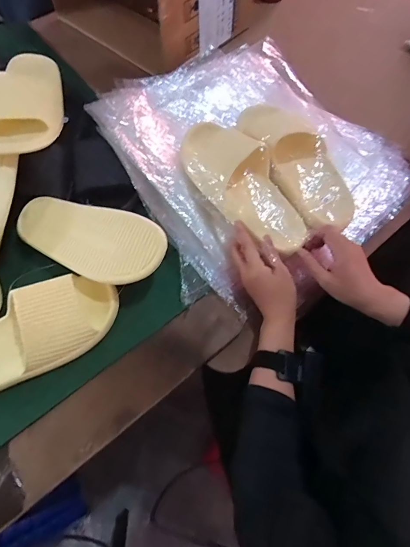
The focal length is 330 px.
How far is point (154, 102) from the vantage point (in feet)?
1.78

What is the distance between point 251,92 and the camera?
575mm

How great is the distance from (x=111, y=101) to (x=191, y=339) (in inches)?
15.41

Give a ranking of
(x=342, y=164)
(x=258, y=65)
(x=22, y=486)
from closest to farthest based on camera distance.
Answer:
(x=22, y=486)
(x=342, y=164)
(x=258, y=65)

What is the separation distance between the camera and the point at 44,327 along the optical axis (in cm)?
41.5

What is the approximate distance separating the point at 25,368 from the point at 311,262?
390 millimetres

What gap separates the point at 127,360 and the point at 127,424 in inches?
3.14

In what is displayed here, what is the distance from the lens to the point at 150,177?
19.09 inches

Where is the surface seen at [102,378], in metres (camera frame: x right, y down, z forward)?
(-0.138, 0.141, 0.455)

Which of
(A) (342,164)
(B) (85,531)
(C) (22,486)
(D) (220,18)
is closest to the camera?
(C) (22,486)

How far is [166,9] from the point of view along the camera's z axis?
1.827ft

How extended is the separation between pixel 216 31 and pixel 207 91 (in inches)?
8.52

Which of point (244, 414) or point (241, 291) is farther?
point (241, 291)

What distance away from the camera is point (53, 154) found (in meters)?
0.50

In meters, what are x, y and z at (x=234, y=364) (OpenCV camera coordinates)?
(0.040, 0.125, 0.471)

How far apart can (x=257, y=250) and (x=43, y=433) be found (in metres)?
0.36

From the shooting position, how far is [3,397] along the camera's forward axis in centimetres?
43.5

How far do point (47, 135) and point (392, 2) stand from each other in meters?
0.82

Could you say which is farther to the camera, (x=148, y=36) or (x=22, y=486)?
(x=148, y=36)

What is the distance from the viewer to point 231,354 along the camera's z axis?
47.9 centimetres

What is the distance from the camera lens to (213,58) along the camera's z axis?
588mm

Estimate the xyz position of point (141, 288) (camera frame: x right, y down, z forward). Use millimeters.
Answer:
(-96, 22, 497)
